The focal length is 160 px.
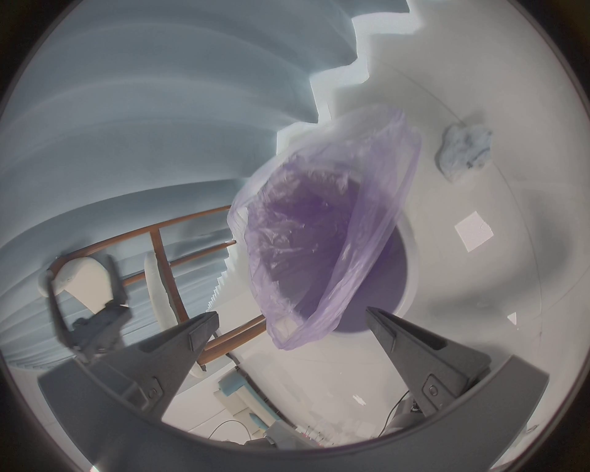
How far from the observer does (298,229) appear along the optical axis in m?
0.250

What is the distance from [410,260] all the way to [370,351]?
0.499 m

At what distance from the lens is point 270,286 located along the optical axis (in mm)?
257

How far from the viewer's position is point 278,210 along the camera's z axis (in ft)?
0.752

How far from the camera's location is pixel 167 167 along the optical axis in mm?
261

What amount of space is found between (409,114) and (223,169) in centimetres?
44.5

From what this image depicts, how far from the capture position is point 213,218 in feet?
2.052

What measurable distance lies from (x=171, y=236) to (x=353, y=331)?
2.166 feet

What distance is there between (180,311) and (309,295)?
391 mm

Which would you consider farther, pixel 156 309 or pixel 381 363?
pixel 381 363

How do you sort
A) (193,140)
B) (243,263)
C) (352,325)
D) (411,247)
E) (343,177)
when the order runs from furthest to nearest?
(243,263)
(193,140)
(352,325)
(343,177)
(411,247)

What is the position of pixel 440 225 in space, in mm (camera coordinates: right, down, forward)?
(299, -22, 253)

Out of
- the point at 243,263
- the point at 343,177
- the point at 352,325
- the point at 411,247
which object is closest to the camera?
the point at 411,247

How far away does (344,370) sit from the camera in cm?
50.9

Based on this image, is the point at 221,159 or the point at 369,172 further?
the point at 221,159

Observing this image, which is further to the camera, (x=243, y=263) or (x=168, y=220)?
(x=243, y=263)

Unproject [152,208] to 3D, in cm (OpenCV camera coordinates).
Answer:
(-37.7, -7.4, 33.4)

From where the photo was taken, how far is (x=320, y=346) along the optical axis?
0.584 meters

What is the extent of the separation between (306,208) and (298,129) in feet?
1.056

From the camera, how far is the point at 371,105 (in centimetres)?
27.3

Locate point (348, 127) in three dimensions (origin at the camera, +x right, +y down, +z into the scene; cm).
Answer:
(13.1, -26.0, 32.6)

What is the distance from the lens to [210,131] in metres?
0.297

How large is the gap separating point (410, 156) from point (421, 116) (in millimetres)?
90
